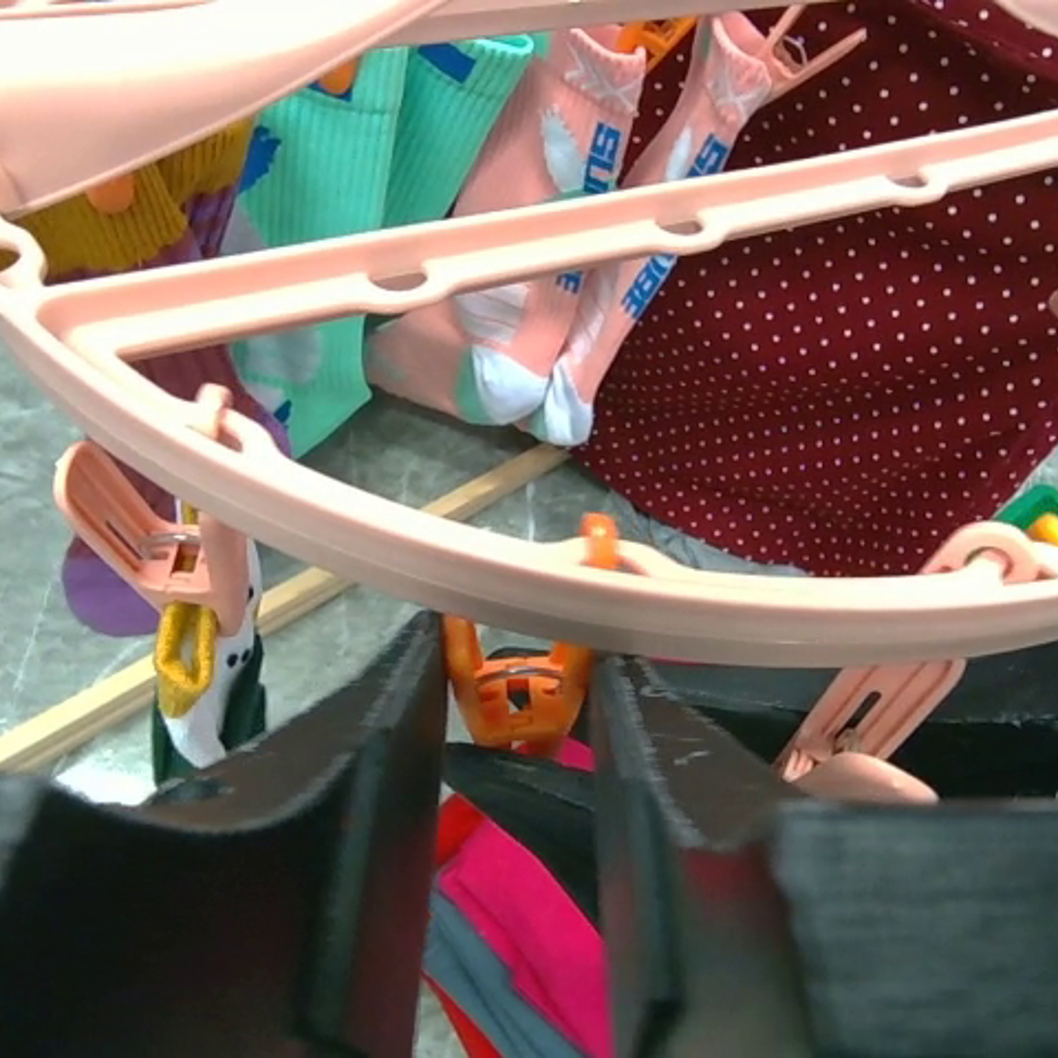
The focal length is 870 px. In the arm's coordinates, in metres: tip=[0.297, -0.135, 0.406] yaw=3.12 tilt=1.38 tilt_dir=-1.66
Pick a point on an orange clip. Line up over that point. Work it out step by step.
Orange clip: at (514, 699)
Where the gripper would land: (524, 637)
Offset right in the picture ≈ 0.000 m
Offset up in the picture ≈ -0.009 m
Picture right, in the arm's axes = (cos(yaw), sin(yaw)) = (cos(3.12), sin(3.12)) = (-1.000, 0.022)
Picture up, in the arm's axes = (-sin(yaw), cos(yaw)) = (-0.022, -1.000)
Move = offset right × picture right + offset up × picture up = 0.000 × (-1.000, 0.022) + (-0.009) × (-0.022, -1.000) = (0.000, 0.009) m
Goal = tip + move = (0.297, -0.135) + (0.000, 0.009) = (0.297, -0.126) m
Distance to move = √(0.000² + 0.009²) = 0.009 m
Lined up before moving (within 0.02 m)? 0.009 < 0.02, so yes
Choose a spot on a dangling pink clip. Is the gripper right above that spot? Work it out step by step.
Dangling pink clip: at (902, 693)
Where the gripper would land: (524, 637)
Offset right in the picture ≈ 0.062 m
Offset up in the picture ≈ -0.008 m
Picture right, in the arm's axes = (cos(yaw), sin(yaw)) = (cos(3.12), sin(3.12)) = (-1.000, 0.022)
Picture up, in the arm's axes = (-sin(yaw), cos(yaw)) = (-0.022, -1.000)
Move = offset right × picture right + offset up × picture up = 0.062 × (-1.000, 0.022) + (-0.008) × (-0.022, -1.000) = (-0.062, 0.009) m
Goal = tip + move = (0.297, -0.135) + (-0.062, 0.009) = (0.235, -0.126) m
Distance to move = √((-0.062)² + 0.009²) = 0.063 m
Lined up (within 0.02 m)? 0.063 ≥ 0.02, so no
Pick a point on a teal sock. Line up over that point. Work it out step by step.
Teal sock: at (461, 82)
Where the gripper would land: (524, 637)
Offset right in the picture ≈ -0.005 m
Offset up in the picture ≈ 0.288 m
Picture right, in the arm's axes = (cos(yaw), sin(yaw)) = (cos(3.12), sin(3.12)) = (-1.000, 0.022)
Picture up, in the arm's axes = (-sin(yaw), cos(yaw)) = (-0.022, -1.000)
Move = offset right × picture right + offset up × picture up = -0.005 × (-1.000, 0.022) + 0.288 × (-0.022, -1.000) = (-0.001, -0.288) m
Goal = tip + move = (0.297, -0.135) + (-0.001, -0.288) = (0.296, -0.423) m
Distance to move = √((-0.001)² + (-0.288)²) = 0.288 m
Lined up before moving (within 0.02 m)? 0.288 ≥ 0.02, so no
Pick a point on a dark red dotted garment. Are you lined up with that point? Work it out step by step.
Dark red dotted garment: at (834, 395)
Where the gripper would land: (524, 637)
Offset right in the picture ≈ 0.222 m
Offset up in the picture ≈ 0.231 m
Picture right, in the arm's axes = (cos(yaw), sin(yaw)) = (cos(3.12), sin(3.12)) = (-1.000, 0.022)
Picture up, in the arm's axes = (-sin(yaw), cos(yaw)) = (-0.022, -1.000)
Move = offset right × picture right + offset up × picture up = 0.222 × (-1.000, 0.022) + 0.231 × (-0.022, -1.000) = (-0.227, -0.226) m
Goal = tip + move = (0.297, -0.135) + (-0.227, -0.226) = (0.070, -0.361) m
Distance to move = √((-0.227)² + (-0.226)²) = 0.320 m
Lined up (within 0.02 m)? 0.320 ≥ 0.02, so no
